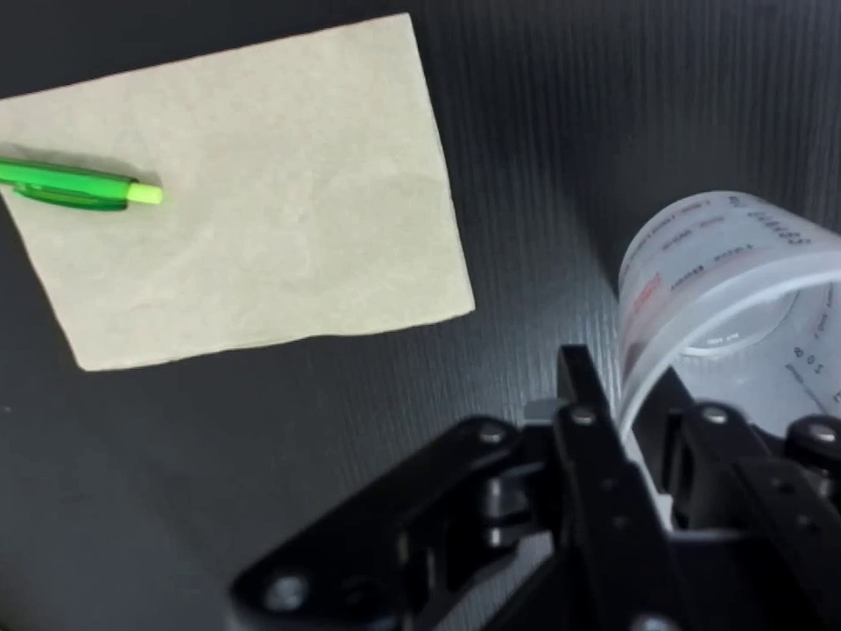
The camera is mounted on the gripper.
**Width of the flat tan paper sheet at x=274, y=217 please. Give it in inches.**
about 4.2 in

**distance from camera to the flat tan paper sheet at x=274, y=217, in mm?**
about 233 mm

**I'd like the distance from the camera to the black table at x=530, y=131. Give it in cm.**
about 21.5 cm

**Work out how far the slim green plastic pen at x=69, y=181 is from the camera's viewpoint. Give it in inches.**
about 8.9 in

